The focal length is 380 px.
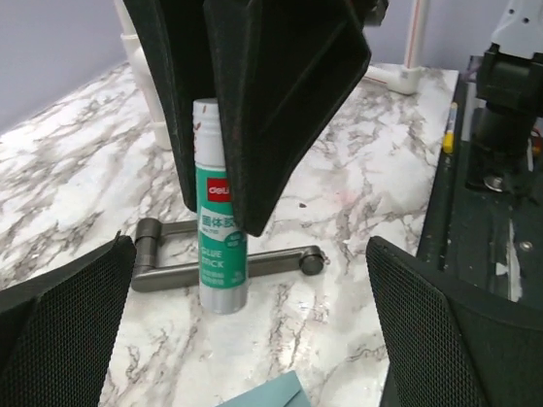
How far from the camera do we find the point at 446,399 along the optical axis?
8.8cm

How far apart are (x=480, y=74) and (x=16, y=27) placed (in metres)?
0.75

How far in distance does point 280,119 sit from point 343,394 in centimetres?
25.8

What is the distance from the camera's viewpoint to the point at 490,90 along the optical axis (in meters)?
0.45

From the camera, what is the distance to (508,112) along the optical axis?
1.523ft

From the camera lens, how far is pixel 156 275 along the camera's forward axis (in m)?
0.38

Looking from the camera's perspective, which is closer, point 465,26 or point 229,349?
point 229,349

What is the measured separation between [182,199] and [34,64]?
472mm

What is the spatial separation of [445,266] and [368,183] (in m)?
0.15

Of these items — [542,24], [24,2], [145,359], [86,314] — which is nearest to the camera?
[86,314]

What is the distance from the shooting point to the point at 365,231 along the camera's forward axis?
0.43 meters

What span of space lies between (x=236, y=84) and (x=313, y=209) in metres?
0.36

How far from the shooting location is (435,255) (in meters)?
0.41

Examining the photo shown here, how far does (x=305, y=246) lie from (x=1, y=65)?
64.0 cm

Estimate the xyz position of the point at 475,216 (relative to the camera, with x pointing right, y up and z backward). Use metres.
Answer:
(0.236, -0.014, -0.441)

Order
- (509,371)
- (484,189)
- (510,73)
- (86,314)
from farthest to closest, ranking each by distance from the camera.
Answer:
(484,189) > (510,73) > (86,314) > (509,371)

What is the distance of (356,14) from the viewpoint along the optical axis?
5.26 inches

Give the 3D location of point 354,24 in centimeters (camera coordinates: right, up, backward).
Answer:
(2.7, 5.9, -12.4)

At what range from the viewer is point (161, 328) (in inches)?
14.16

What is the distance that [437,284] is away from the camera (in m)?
0.10

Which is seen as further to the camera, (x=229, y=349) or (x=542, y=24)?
(x=542, y=24)

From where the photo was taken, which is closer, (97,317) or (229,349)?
(97,317)

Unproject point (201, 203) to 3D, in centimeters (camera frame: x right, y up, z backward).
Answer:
(-2.5, 0.0, -13.8)
